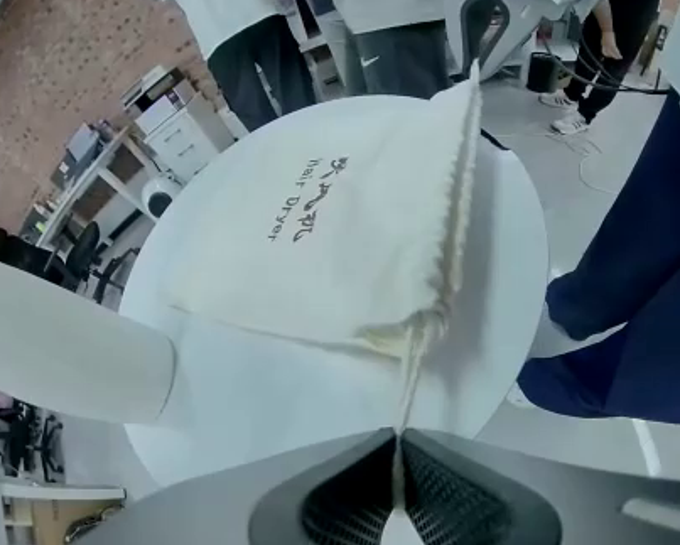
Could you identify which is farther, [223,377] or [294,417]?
[223,377]

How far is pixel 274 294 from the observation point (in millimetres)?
197

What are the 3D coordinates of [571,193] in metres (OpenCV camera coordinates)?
(0.971, -0.388, 0.821)

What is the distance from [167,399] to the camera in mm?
198

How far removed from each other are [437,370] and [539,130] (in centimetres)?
163.6

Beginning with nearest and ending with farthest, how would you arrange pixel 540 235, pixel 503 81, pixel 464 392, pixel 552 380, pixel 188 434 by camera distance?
1. pixel 464 392
2. pixel 540 235
3. pixel 188 434
4. pixel 552 380
5. pixel 503 81

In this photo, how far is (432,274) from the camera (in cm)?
13.6

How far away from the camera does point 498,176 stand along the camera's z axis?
0.18 metres

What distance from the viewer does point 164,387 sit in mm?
196

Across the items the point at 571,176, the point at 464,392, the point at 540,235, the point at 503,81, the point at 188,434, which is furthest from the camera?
the point at 503,81

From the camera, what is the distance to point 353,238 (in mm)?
183

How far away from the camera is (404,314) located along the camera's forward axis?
5.28 inches

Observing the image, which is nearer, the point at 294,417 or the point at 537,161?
the point at 294,417

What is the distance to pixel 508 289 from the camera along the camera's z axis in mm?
136

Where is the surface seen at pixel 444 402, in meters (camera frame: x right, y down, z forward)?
(0.055, 0.071, 0.119)

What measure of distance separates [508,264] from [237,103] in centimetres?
138.1

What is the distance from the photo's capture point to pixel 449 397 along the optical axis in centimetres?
11.9

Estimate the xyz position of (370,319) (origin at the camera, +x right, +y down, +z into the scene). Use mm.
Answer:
(17, 28, 148)

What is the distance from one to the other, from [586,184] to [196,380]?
144.8 cm

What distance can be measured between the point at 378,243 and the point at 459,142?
0.335 ft

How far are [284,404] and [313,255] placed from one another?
0.350 ft

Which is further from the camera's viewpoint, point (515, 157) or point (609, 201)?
point (609, 201)

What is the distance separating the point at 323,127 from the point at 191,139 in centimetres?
187.6
